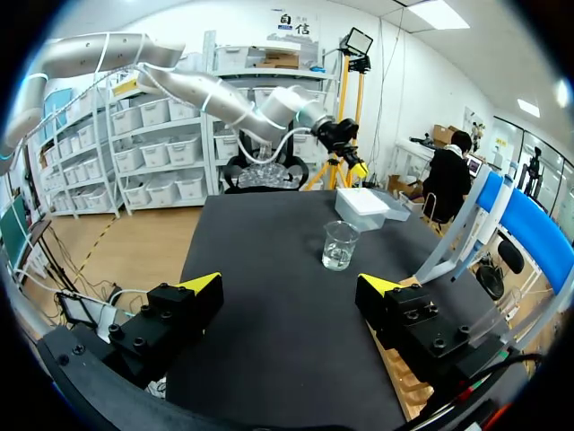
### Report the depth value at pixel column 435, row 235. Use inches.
approx. 18 inches

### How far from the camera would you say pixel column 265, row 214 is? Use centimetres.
approx. 52 centimetres

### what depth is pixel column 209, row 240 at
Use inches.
approx. 16 inches

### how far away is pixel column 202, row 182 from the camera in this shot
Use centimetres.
approx. 177 centimetres

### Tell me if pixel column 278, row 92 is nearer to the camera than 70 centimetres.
yes

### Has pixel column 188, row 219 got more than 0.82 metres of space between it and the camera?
yes

